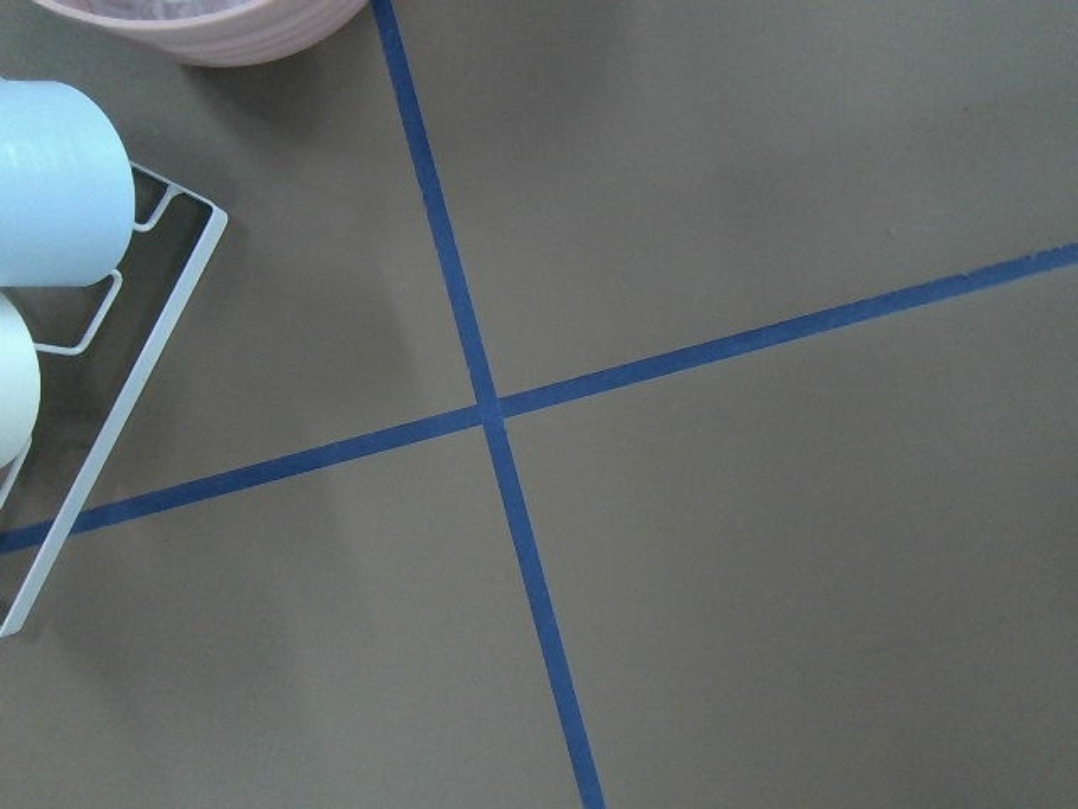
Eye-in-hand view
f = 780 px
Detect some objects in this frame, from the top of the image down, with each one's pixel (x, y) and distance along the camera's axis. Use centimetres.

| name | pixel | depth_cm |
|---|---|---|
| pink bowl | [255, 31] | 30.9 |
| white cup | [68, 187] | 27.0 |
| white cup | [19, 363] | 28.1 |

